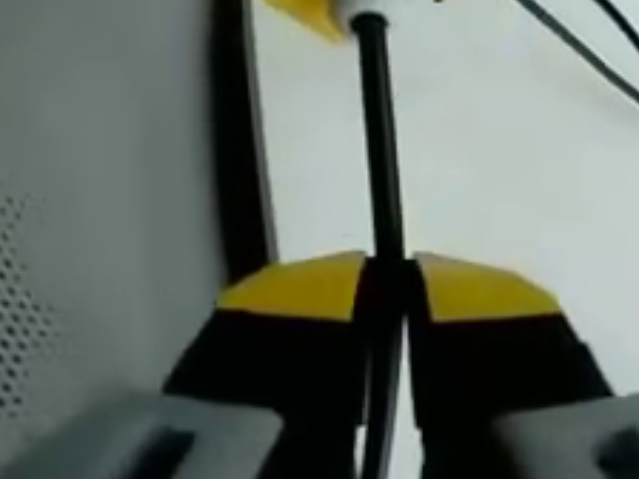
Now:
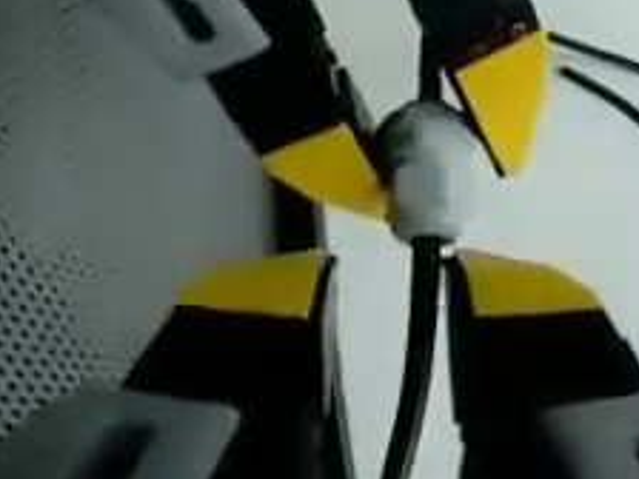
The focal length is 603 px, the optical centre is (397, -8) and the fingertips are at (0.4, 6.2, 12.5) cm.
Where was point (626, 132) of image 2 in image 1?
[549, 43]
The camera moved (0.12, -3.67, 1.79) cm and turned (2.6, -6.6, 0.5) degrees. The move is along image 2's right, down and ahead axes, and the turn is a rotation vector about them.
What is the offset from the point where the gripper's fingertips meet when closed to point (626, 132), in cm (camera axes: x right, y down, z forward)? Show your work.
Match in image 1: (549, 43)
Lens distortion: too large to triangulate
Depth ≈ 33.9 cm
Right of the camera ≈ 13.8 cm
Down from the camera ≈ 8.4 cm
Offset = (right, down, depth) - fingertips = (13.8, 8.4, 33.9) - (0.4, 6.2, 12.5) = (13.4, 2.2, 21.4) cm
Between the fingers? no
